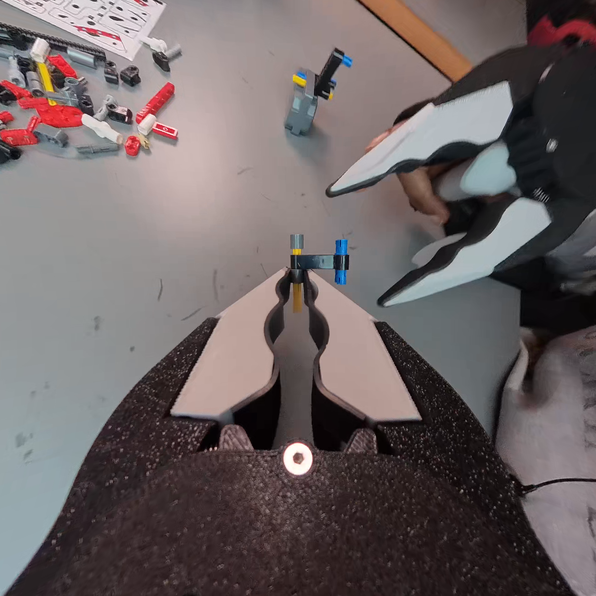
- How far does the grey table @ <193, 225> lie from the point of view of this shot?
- 178 millimeters.
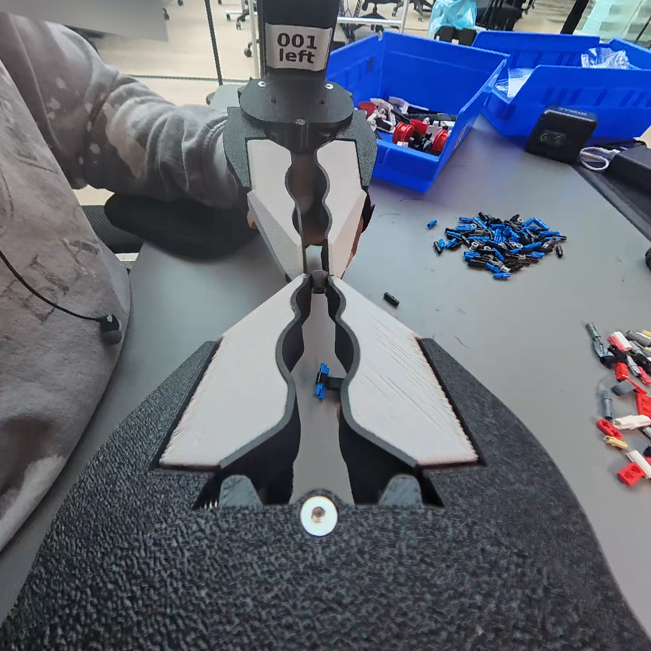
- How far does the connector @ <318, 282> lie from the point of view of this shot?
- 146 millimeters.
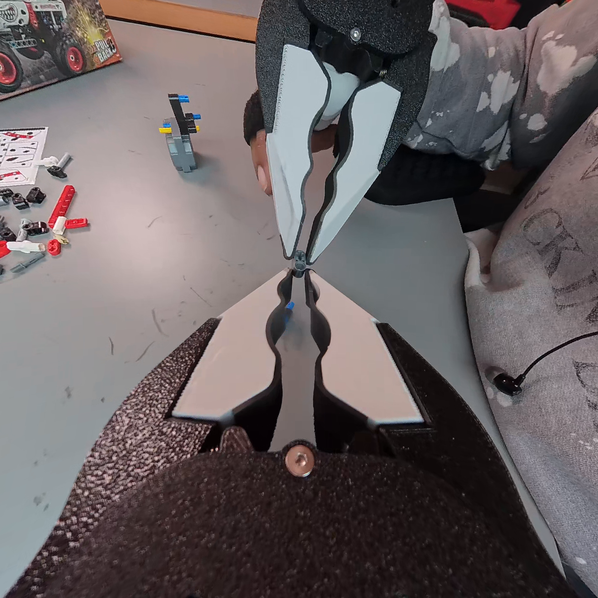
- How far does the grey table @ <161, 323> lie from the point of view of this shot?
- 195 millimeters.
